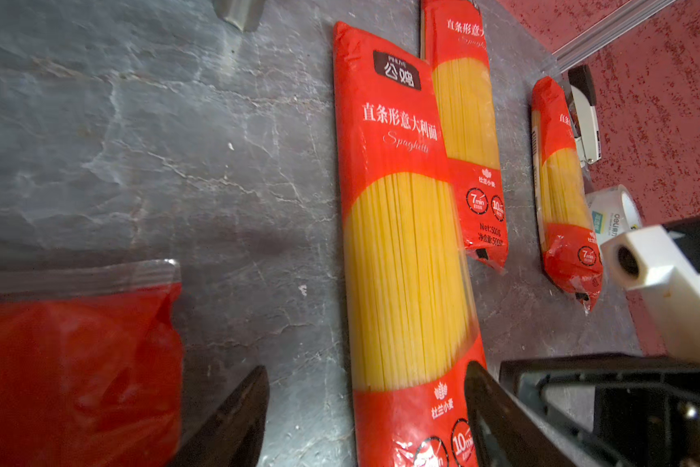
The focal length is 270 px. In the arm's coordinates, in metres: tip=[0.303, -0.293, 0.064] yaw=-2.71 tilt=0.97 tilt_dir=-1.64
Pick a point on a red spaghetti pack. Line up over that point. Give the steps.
Red spaghetti pack: pixel (565, 224)
Spot straight below the gripper: (299, 364)
Gap right in the image ≈ 0.303 m
Gap up in the image ≈ 0.119 m
Image right, in the arm's axes = (cos(yaw), sin(yaw)) = (cos(-2.71), sin(-2.71)) = (-0.908, -0.418)
Image up, in the arm's axes = (-sin(yaw), cos(yaw)) = (0.418, -0.908)
Move = gap right * image right + gap up * image up = 0.303 * (-0.908, -0.418) + 0.119 * (0.418, -0.908) = (-0.225, -0.235) m
New position = tip + move = (0.303, -0.293) + (-0.225, -0.235) = (0.078, -0.528) m
Length of the move = sqrt((-0.225)^2 + (-0.235)^2) = 0.325 m
Lined up before moving (within 0.02 m)? 0.325 >= 0.02, so no
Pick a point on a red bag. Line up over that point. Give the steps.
Red bag: pixel (82, 351)
Spot straight below the gripper: (299, 364)
Gap right in the image ≈ -0.076 m
Gap up in the image ≈ 0.011 m
Image right, in the arm's axes = (cos(yaw), sin(yaw)) = (cos(-2.71), sin(-2.71)) = (-0.908, -0.418)
Image up, in the arm's axes = (-sin(yaw), cos(yaw)) = (0.418, -0.908)
Move = gap right * image right + gap up * image up = -0.076 * (-0.908, -0.418) + 0.011 * (0.418, -0.908) = (0.074, 0.022) m
New position = tip + move = (0.303, -0.293) + (0.074, 0.022) = (0.377, -0.271) m
Length of the move = sqrt(0.074^2 + 0.022^2) = 0.077 m
Lined up before moving (within 0.02 m)? 0.077 >= 0.02, so no
